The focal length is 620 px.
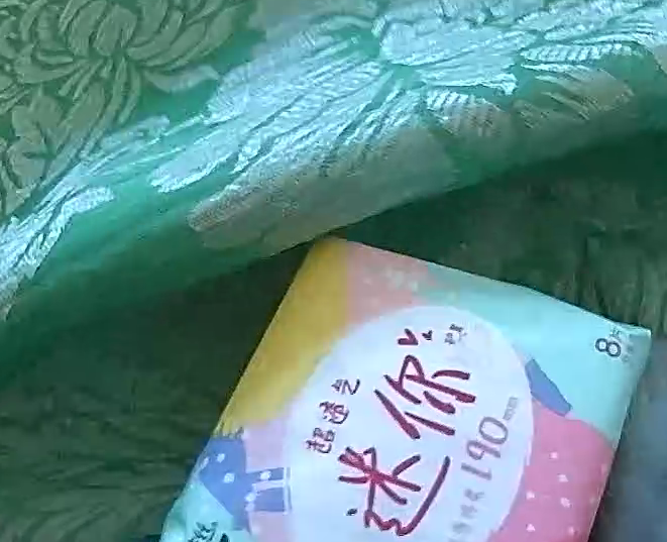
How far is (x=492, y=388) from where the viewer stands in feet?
0.361

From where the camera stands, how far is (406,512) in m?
0.100

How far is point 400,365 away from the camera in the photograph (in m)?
0.115

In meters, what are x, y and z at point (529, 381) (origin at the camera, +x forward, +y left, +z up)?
(0.110, -0.036, -0.020)

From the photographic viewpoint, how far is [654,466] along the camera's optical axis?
110 mm

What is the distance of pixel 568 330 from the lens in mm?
116

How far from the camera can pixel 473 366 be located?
0.370ft

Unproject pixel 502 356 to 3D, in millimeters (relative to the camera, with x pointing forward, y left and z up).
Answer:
(113, -32, -16)

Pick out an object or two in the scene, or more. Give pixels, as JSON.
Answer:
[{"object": "cloth", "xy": [78, 46]}]

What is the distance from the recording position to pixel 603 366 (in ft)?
0.364

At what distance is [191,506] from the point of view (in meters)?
0.108

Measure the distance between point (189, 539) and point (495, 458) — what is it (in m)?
0.058
